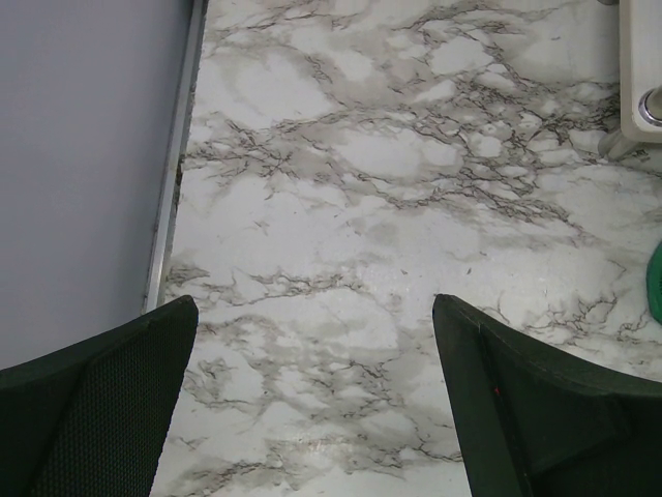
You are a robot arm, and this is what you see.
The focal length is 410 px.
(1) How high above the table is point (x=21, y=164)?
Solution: 13.9 cm
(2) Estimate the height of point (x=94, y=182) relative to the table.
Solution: 6.6 cm
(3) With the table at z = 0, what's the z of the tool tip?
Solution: 20.8 cm
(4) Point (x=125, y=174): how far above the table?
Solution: 2.9 cm
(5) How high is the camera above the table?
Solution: 35.6 cm
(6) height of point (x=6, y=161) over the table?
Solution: 14.9 cm
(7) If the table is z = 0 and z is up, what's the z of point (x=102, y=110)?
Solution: 7.8 cm
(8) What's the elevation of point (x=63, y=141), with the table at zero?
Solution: 11.0 cm
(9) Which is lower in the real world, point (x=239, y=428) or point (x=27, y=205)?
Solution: point (x=239, y=428)
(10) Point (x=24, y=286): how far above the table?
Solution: 11.2 cm
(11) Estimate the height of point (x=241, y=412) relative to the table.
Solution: 0.0 cm
